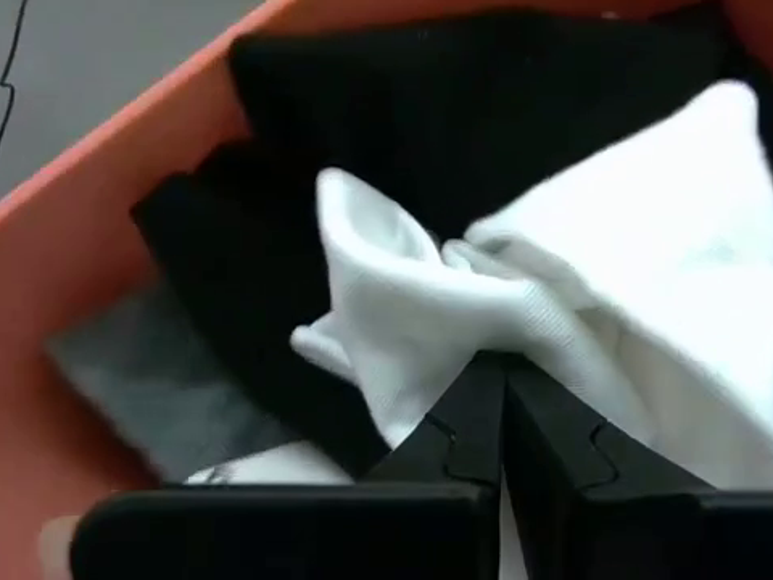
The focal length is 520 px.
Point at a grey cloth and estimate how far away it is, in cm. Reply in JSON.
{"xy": [136, 361], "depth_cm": 10.2}
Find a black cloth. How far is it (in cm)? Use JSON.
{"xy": [458, 105], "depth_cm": 9.6}
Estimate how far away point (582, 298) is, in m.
0.081
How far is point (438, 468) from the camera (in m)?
0.062
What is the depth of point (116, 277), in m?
0.102
